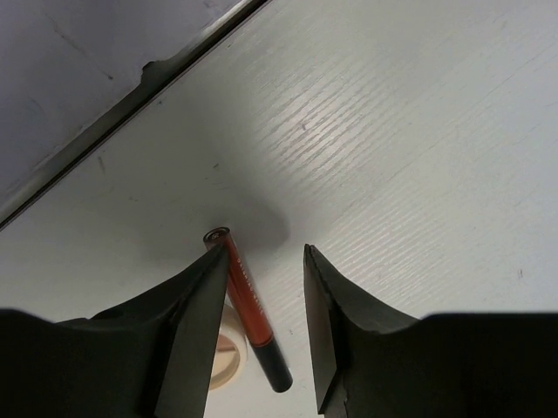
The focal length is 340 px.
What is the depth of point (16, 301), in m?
0.155
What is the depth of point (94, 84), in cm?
12.4
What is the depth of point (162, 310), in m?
0.077
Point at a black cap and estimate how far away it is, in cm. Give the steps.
Location: (274, 367)
Opposite edges: (263, 371), (284, 360)
Apparent span = √((284 − 263)² + (371 − 360)²) = 24 px
True span ≈ 1.3 cm
Distance = focal length × true span / apparent span = 340 × 1.3 / 24 = 18.4 cm
